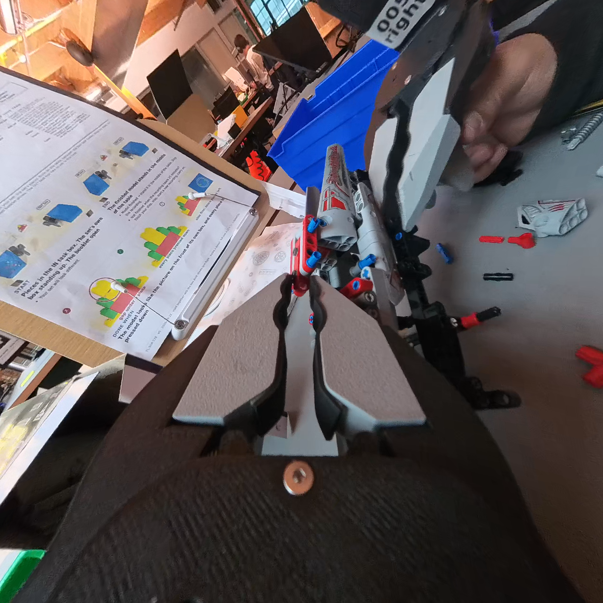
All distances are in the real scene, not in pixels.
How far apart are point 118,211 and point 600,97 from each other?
484mm

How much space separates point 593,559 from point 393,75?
0.30 metres

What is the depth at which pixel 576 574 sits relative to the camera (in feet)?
0.32

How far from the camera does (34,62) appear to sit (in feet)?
13.96

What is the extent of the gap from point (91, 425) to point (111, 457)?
0.810ft

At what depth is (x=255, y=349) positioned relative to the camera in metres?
0.08

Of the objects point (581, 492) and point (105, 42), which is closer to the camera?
point (581, 492)

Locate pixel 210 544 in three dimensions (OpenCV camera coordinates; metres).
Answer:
(-0.015, 0.040, 0.042)

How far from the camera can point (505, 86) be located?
167 millimetres

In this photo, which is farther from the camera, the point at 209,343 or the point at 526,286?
the point at 526,286

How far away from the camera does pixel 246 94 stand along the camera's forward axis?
4.69 metres

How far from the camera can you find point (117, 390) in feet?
0.61

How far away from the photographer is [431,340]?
135mm

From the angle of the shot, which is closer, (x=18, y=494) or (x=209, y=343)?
(x=209, y=343)

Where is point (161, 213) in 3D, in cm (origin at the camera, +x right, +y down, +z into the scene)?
(-19.0, -12.0, 34.3)

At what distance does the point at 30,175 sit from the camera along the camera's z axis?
0.31 metres

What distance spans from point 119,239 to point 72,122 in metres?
0.20
